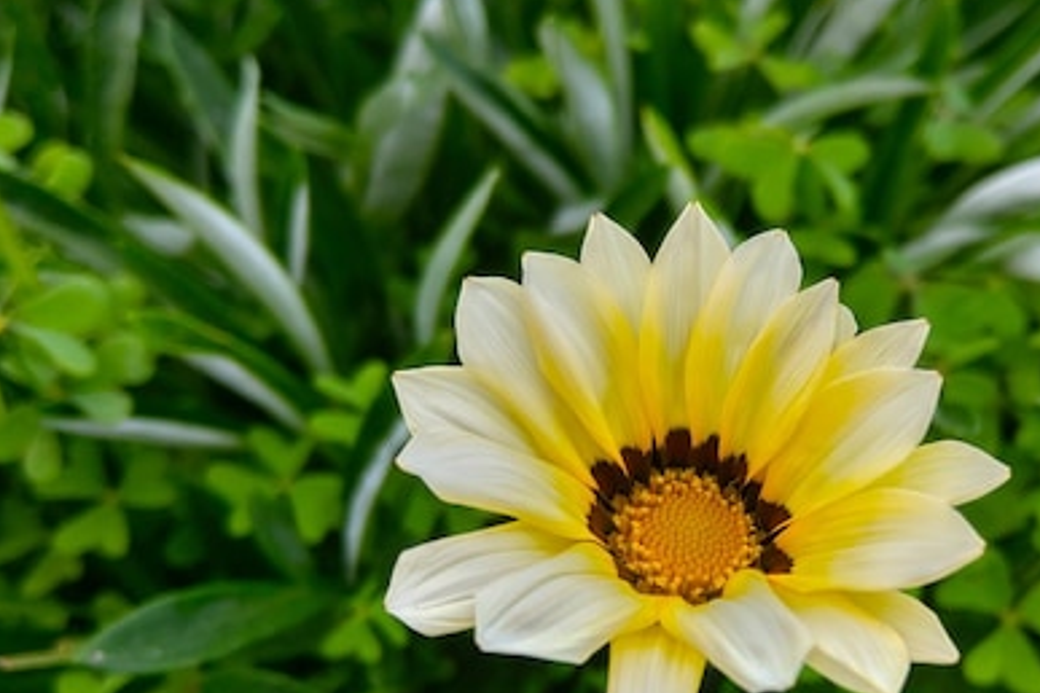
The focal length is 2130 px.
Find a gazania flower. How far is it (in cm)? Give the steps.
Position in the image: (686, 482)
Edges: (401, 406), (976, 551)
Size in the image = √((976 - 401)² + (551 - 406)²) = 593 px
True size ≈ 6.8 cm
Depth = focal length × true size / size in the image = 2130 × 6.8 / 593 = 24.4 cm
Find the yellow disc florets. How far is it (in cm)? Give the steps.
Position in the image: (683, 535)
Edges: (611, 527), (761, 546)
Size in the image = √((761 - 611)² + (546 - 527)²) = 151 px
True size ≈ 1.9 cm
Depth = focal length × true size / size in the image = 2130 × 1.9 / 151 = 26.8 cm
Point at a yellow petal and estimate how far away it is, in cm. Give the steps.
Position in the image: (675, 312)
Edges: (654, 433), (697, 205)
Size in the image = √((697 - 654)² + (433 - 205)²) = 232 px
True size ≈ 2.7 cm
Depth = focal length × true size / size in the image = 2130 × 2.7 / 232 = 24.8 cm
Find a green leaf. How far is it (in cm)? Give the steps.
Position in the image: (200, 627)
Edges: (73, 656), (329, 597)
Size in the image = √((329 - 73)² + (656 - 597)²) = 263 px
True size ≈ 3.8 cm
Depth = focal length × true size / size in the image = 2130 × 3.8 / 263 = 30.8 cm
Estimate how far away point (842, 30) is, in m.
0.40
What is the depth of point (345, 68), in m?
0.40
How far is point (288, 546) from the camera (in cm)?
33.1
